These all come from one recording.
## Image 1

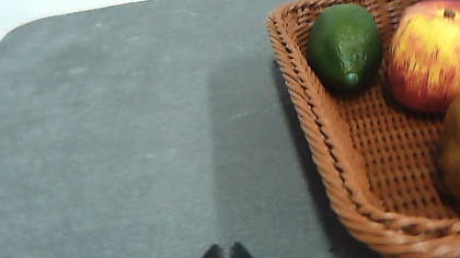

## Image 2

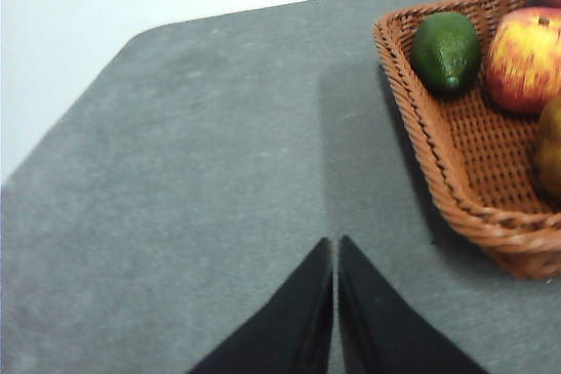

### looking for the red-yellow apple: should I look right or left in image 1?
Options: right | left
right

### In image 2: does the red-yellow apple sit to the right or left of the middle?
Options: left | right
right

